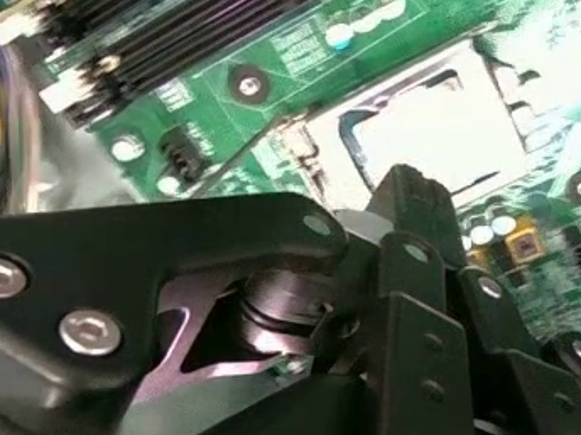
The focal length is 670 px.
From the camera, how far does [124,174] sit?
0.707 feet

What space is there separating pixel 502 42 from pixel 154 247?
5.02 inches

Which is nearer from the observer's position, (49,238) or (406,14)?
(49,238)

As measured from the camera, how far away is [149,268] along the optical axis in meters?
0.088

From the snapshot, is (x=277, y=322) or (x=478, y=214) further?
(x=478, y=214)

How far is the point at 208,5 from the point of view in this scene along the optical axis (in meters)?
0.183

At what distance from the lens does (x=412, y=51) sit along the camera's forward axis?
0.185 m

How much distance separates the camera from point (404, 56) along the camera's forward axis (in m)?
0.186

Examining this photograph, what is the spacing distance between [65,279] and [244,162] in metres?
0.130

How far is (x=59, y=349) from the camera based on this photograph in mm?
72

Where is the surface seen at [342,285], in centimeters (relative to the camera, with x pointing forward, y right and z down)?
(11.3, 0.9, 1.2)

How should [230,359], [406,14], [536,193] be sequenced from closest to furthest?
[230,359], [406,14], [536,193]

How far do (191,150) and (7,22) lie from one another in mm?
59

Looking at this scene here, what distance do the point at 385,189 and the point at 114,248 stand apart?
78 millimetres

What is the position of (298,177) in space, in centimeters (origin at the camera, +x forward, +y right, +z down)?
(20.9, 0.3, -1.2)

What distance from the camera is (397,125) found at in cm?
19.1

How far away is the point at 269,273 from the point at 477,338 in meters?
0.036

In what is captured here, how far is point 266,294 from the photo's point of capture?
4.41 inches

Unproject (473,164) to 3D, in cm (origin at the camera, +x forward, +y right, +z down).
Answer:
(19.4, 5.4, -1.6)

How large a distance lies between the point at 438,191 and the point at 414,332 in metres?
0.069

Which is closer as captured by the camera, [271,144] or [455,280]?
[455,280]

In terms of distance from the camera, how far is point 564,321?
222 millimetres

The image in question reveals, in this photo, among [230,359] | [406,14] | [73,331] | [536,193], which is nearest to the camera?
[73,331]
